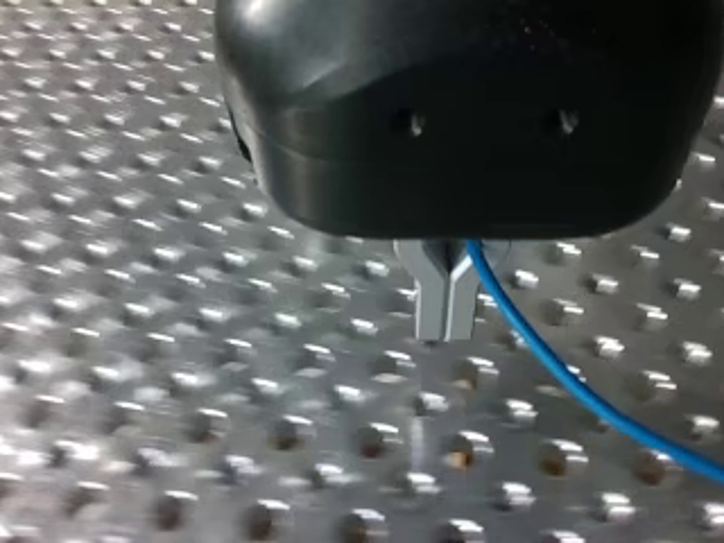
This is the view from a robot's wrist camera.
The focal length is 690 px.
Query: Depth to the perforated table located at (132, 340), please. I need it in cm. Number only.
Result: 17.9
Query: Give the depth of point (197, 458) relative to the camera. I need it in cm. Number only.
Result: 15.5
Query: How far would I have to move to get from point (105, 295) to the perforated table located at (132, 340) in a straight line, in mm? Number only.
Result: 19
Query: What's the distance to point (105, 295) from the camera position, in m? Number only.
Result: 0.190
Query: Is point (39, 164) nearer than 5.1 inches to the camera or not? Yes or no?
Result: no
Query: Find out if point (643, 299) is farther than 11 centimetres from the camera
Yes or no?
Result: yes
